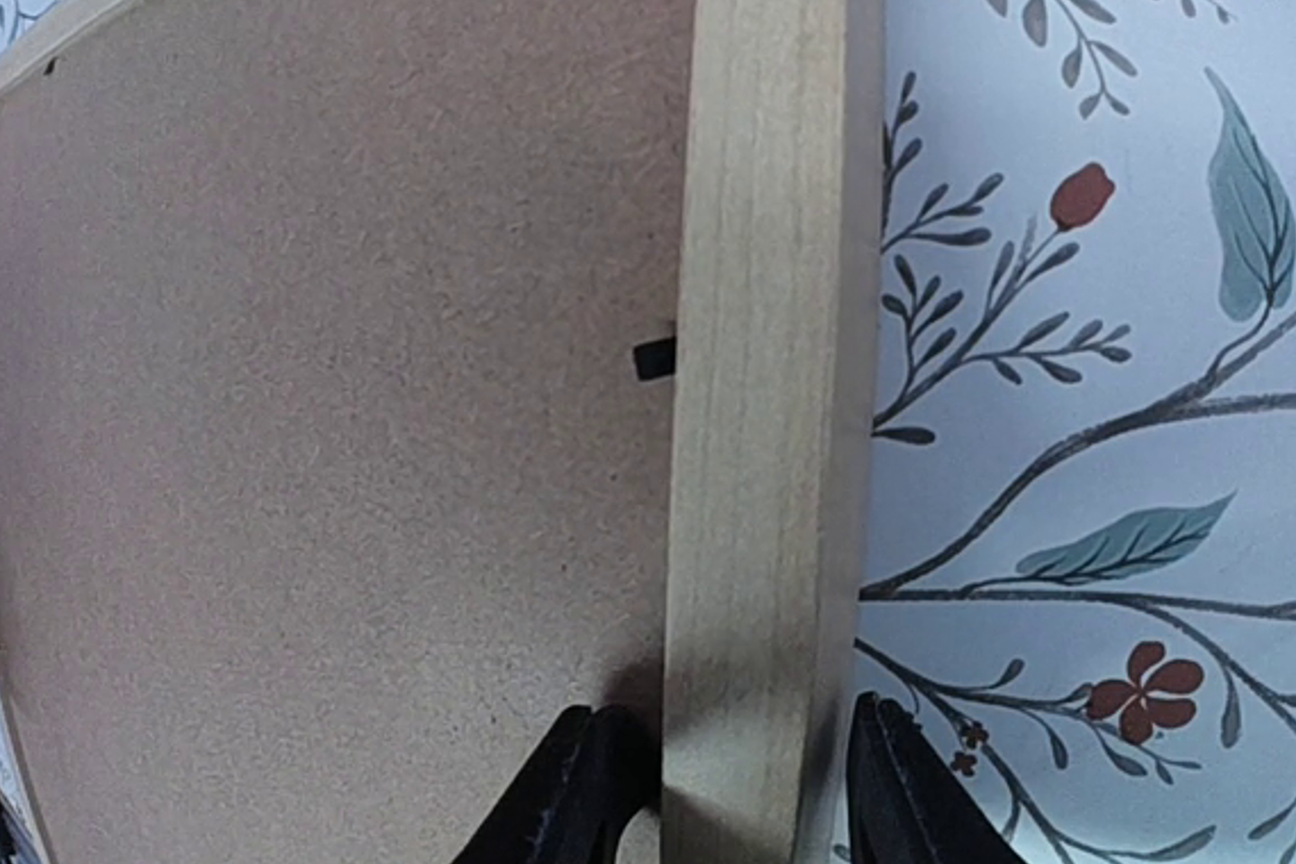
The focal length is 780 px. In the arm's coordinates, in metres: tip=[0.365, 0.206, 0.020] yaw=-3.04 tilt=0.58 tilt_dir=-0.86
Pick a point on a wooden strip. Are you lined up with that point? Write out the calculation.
Wooden strip: at (778, 255)
Where the gripper would land: (731, 738)
Error right in the image ≈ 0.011 m
Error up in the image ≈ 0.060 m
Image right, in the arm's axes = (cos(yaw), sin(yaw)) = (cos(-3.04), sin(-3.04)) = (-0.995, -0.101)
Image up, in the arm's axes = (-sin(yaw), cos(yaw)) = (0.101, -0.995)
Move = error right · image right + error up · image up = 0.011 · (-0.995, -0.101) + 0.060 · (0.101, -0.995) = (-0.005, -0.061) m
Target = tip + move = (0.365, 0.206) + (-0.005, -0.061) = (0.360, 0.145) m
Length of the move = √((-0.005)² + (-0.061)²) = 0.061 m
Lined up (within 0.02 m)? 0.061 ≥ 0.02, so no
